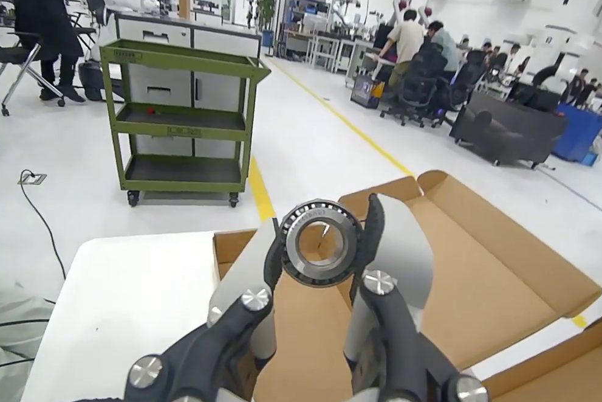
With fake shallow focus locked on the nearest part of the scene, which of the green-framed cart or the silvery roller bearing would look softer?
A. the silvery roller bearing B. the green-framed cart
B
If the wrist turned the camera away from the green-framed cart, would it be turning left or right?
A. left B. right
B
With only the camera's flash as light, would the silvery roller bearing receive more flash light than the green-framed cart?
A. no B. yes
B
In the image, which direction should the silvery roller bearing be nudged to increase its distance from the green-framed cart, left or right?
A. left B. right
B
